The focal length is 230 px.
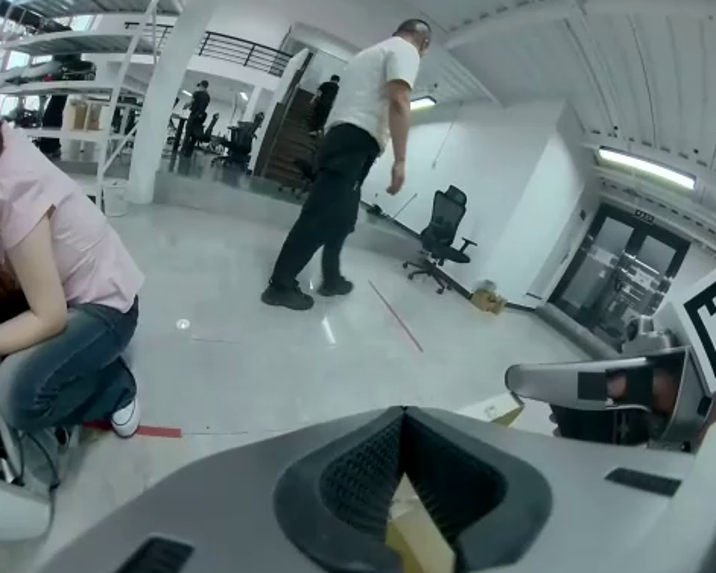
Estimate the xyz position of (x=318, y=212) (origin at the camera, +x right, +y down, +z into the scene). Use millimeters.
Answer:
(-189, -348, 1062)

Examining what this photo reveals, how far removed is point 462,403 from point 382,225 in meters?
2.727

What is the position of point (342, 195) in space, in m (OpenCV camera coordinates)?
(-0.077, -0.425, 1.043)

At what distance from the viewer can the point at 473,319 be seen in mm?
2018

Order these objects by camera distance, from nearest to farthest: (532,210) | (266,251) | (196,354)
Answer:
(196,354) < (266,251) < (532,210)

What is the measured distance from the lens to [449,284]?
2736mm

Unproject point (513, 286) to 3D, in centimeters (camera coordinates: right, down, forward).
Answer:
(218.4, -2.1, 278.5)

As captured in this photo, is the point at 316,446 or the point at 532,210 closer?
the point at 316,446

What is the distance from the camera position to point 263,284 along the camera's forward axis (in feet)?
4.429

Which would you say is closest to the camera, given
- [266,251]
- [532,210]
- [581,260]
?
[266,251]

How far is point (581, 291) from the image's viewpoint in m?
2.996

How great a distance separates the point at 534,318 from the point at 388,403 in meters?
3.616

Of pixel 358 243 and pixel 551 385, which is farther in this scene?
pixel 358 243

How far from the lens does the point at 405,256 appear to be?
304.8 centimetres

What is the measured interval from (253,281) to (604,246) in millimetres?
5176

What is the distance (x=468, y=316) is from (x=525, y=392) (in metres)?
2.144

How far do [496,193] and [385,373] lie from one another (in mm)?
2556

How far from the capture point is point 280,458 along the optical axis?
67 millimetres

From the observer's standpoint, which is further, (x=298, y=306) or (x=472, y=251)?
(x=472, y=251)

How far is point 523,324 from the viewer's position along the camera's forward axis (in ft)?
8.260

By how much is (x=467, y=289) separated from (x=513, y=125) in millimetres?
2235

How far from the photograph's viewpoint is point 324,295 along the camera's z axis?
4.847 feet

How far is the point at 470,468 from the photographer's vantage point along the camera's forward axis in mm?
59
